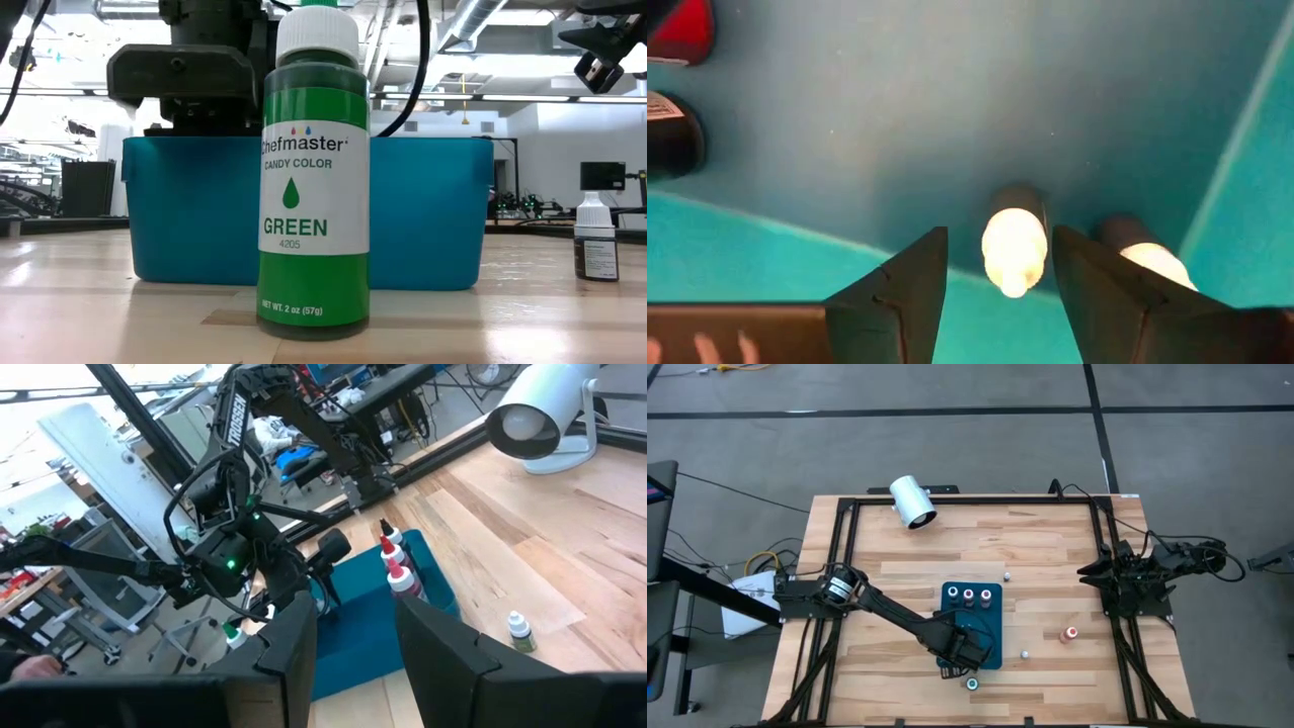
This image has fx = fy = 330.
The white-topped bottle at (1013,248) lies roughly 25 millimetres from the fingertips.
